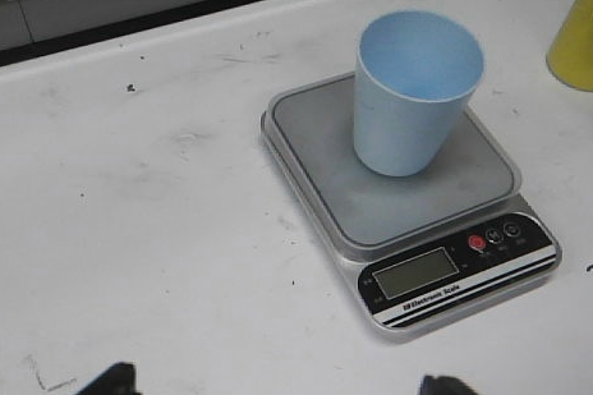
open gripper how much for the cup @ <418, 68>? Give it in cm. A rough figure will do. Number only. 7
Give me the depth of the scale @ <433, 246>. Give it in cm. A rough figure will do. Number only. 42
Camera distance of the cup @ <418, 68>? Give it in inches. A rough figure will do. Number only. 16
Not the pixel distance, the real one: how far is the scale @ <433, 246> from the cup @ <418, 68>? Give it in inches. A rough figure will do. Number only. 5
